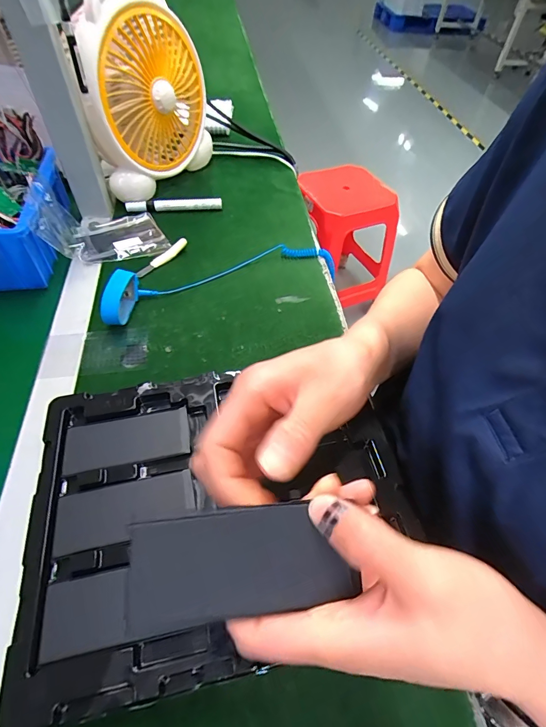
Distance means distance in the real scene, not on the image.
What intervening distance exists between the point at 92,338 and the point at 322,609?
0.360 m

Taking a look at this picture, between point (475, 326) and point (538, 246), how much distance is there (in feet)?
0.163

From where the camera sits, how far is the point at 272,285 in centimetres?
48.0

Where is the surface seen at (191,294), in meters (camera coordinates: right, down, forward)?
(-0.101, -0.086, 0.463)

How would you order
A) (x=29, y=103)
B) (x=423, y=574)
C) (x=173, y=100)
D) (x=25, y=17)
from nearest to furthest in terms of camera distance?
1. (x=423, y=574)
2. (x=25, y=17)
3. (x=29, y=103)
4. (x=173, y=100)

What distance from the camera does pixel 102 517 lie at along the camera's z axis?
272 millimetres

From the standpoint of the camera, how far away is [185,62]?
1.776 feet

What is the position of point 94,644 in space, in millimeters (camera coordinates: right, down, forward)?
(-110, 173, 229)

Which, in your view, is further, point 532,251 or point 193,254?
point 193,254

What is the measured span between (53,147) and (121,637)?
0.563m

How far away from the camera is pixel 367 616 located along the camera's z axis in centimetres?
14.9

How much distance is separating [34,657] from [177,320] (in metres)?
0.310

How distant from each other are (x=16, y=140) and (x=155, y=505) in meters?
0.505

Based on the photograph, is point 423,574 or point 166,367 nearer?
point 423,574

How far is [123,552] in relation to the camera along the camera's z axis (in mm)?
259

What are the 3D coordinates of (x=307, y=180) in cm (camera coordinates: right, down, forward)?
(10.9, -58.3, 118.6)

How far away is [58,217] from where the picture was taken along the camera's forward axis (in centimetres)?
45.3

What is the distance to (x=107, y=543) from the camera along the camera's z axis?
0.862 feet

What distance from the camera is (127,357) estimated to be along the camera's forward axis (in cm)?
40.0

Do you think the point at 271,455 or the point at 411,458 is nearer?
the point at 271,455

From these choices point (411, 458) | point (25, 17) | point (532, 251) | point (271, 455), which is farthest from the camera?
point (25, 17)

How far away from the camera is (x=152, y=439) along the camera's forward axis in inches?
12.27

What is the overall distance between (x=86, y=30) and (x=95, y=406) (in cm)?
44.4
